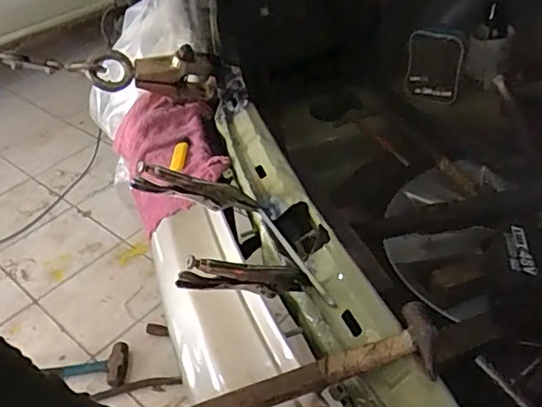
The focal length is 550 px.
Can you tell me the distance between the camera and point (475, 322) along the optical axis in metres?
0.700

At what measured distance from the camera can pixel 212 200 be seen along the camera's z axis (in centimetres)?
62.2

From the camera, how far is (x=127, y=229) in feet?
5.836

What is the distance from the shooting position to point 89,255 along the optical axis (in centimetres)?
175.6

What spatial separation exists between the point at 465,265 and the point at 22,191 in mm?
1789

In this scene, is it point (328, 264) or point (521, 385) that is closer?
point (328, 264)

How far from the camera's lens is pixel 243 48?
1191 millimetres

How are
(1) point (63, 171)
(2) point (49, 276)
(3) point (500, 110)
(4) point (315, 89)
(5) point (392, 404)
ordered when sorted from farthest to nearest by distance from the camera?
(1) point (63, 171) → (2) point (49, 276) → (4) point (315, 89) → (3) point (500, 110) → (5) point (392, 404)

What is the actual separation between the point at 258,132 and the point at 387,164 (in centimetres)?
35.6

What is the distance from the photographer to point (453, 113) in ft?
3.744

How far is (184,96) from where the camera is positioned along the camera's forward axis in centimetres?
93.3

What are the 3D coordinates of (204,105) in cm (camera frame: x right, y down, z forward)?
(-11.1, -16.4, 93.1)

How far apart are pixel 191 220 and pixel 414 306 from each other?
0.364 m

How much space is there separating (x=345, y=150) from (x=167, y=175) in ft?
1.859

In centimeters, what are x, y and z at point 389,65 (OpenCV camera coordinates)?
(25.5, -29.6, 118.6)

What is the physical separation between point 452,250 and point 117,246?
1181 millimetres

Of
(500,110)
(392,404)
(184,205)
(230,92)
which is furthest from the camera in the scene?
(500,110)

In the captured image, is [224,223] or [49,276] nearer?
[224,223]

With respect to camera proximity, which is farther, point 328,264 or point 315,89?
point 315,89

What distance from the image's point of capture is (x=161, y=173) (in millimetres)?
584

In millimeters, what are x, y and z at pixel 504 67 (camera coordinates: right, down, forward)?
(506, -294, 1193)

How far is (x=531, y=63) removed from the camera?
1.184 metres

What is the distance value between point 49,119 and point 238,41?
1.618 m
